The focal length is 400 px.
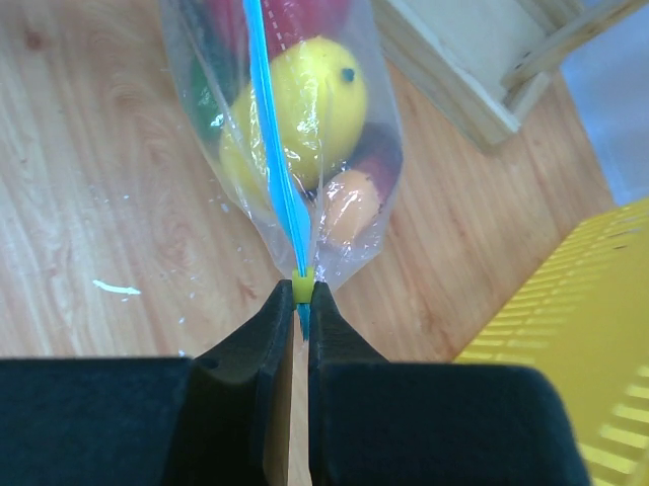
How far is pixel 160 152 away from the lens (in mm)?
332

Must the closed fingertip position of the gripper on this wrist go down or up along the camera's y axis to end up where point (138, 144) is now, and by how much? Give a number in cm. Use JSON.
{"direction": "up", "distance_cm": 10.0}

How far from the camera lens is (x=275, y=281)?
1.142 feet

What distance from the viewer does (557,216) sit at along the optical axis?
485 mm

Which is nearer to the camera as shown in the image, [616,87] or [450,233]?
[450,233]

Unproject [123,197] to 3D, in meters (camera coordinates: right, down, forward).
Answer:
(-0.160, -0.034, 0.316)

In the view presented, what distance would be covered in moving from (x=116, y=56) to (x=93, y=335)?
0.760 ft

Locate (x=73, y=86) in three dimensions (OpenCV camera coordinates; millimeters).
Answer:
(-201, -125, 316)

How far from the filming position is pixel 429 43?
0.388 metres

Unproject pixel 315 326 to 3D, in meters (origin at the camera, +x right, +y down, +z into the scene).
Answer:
(-0.001, 0.022, 0.100)

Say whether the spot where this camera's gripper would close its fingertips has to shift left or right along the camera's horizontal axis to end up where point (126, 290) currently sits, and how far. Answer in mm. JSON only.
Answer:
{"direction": "left", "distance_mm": 146}

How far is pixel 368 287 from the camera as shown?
0.379 m

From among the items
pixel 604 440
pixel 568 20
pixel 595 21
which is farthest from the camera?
pixel 568 20

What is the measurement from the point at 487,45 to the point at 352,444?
55.9cm

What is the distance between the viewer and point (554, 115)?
0.514m

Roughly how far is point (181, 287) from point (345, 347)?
10.39 inches

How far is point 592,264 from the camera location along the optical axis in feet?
1.190

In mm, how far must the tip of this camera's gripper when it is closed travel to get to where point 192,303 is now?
201

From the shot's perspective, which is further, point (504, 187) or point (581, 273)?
point (504, 187)

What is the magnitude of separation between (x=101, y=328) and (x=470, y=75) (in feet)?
1.338

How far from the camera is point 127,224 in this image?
31.4 cm

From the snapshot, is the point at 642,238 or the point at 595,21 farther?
the point at 595,21

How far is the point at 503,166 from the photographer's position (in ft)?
1.528

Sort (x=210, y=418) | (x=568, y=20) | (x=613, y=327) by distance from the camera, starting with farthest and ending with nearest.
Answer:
(x=568, y=20) > (x=613, y=327) > (x=210, y=418)

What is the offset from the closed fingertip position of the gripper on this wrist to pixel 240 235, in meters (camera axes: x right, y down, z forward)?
(-0.064, -0.024, 0.195)

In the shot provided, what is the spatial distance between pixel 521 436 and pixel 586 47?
2.128 ft

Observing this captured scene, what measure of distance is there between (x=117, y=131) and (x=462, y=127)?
350 mm
